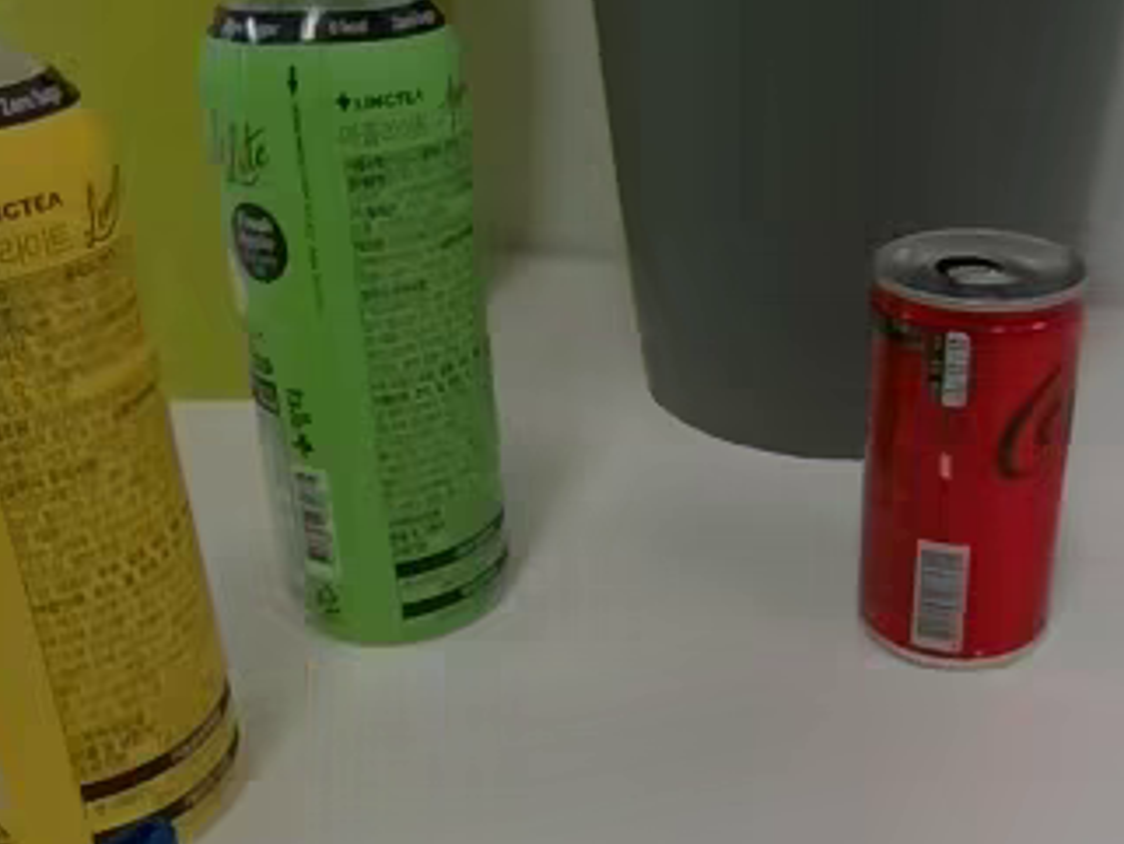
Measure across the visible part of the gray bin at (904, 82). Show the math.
Real size ≈ 16.2 cm
Opposite edges: (607, 82), (1111, 82)
Size in the image = 1111 - 607 = 504 px
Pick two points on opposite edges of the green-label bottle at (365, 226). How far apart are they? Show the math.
Real size ≈ 5.8 cm
Opposite edges: (228, 249), (470, 210)
Size in the image = sqrt((470 - 228)^2 + (249 - 210)^2) = 245 px
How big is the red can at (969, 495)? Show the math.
Real size ≈ 11.2 cm
Opposite edges: (962, 664), (980, 234)
Size in the image = sqrt((980 - 962)^2 + (664 - 234)^2) = 430 px
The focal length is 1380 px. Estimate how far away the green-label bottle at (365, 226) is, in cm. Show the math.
Distance = focal length * real size / size in the image = 1380 * 5.8 / 245 = 32.7 cm
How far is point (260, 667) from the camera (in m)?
0.368
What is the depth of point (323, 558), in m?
0.364
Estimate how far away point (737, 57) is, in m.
0.408
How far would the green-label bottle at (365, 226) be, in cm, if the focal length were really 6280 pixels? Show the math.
Distance = focal length * real size / size in the image = 6280 * 5.8 / 245 = 148.7 cm
